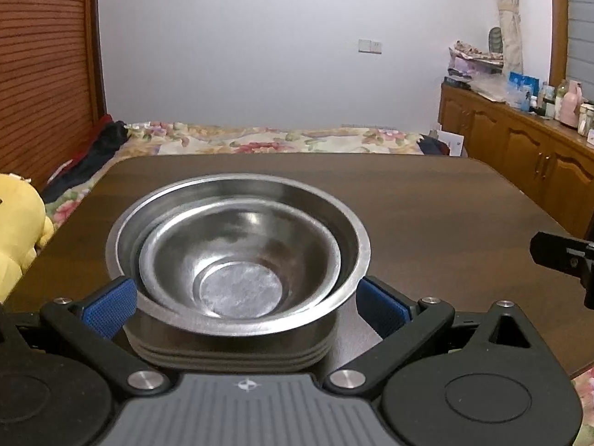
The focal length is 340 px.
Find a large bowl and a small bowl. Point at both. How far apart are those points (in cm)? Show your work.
Large bowl: pixel (305, 210), depth ≈ 27.4 cm
Small bowl: pixel (236, 258), depth ≈ 26.4 cm
Difference across the image ≈ 6.6 cm
Depth difference = 27.4 - 26.4 = 1.0 cm
Straight-line distance = √(difference across the image² + depth difference²) = √(6.6² + 1.0²) = 6.7 cm
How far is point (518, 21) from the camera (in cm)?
147.4
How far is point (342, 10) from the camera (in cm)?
194.3
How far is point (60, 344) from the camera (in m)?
0.08
